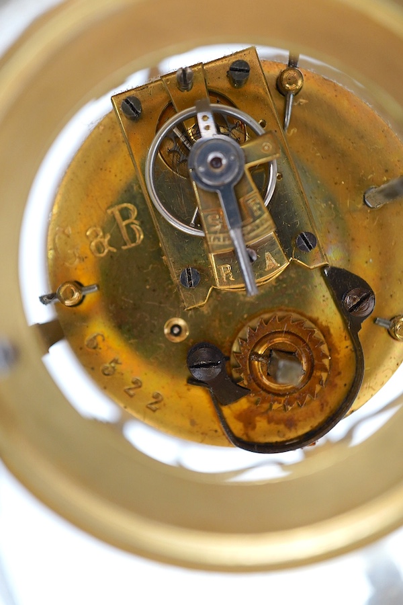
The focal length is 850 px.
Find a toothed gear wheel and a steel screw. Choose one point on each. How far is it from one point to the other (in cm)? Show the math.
Toothed gear wheel: pixel (283, 360), depth ~ 11.9 cm
Steel screw: pixel (205, 361), depth ~ 12.5 cm
Gap across the image ~ 1.1 cm
Depth gap = 12.5 - 11.9 = 0.6 cm
Straight-line distance = sqrt(gap across the image**2 + depth gap**2) = sqrt(1.1**2 + 0.6**2) = 1.3 cm
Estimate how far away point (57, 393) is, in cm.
13.9
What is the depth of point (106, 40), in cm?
13.5
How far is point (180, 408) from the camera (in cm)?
13.4
